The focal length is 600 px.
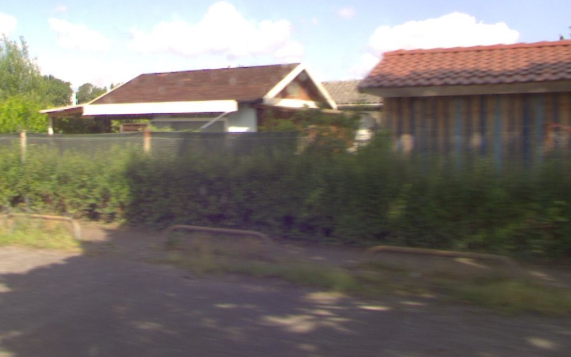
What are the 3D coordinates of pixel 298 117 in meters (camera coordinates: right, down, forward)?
(0.22, -1.13, 11.89)

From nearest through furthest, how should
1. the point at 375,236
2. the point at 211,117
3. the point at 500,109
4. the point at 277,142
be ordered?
the point at 375,236 < the point at 277,142 < the point at 500,109 < the point at 211,117

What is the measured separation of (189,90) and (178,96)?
1.11ft

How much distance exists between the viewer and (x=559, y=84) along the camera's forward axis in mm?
9966

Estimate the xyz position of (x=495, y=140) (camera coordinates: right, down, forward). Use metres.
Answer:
(3.39, -0.64, 10.71)

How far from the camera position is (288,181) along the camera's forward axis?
362 inches

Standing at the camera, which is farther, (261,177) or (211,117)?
(211,117)

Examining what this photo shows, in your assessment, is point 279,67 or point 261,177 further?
point 279,67

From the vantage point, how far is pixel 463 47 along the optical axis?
496 inches

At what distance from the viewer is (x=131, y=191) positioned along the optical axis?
1009cm

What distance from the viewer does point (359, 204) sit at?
8691mm

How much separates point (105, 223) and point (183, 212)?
1.62 metres

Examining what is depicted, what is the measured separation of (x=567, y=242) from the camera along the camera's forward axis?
7.93 metres

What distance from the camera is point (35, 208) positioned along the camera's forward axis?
29.7 feet

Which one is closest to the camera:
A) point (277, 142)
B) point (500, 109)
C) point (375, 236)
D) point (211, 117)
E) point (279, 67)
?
point (375, 236)

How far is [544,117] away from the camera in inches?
411

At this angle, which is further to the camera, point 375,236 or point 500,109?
point 500,109

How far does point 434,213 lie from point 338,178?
1.39m

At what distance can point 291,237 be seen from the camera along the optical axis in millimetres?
9118

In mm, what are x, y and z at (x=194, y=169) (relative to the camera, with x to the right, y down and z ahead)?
(-1483, -136, 9753)

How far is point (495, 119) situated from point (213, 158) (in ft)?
15.4

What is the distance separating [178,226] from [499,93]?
18.5 ft

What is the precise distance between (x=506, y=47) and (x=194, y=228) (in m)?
6.92
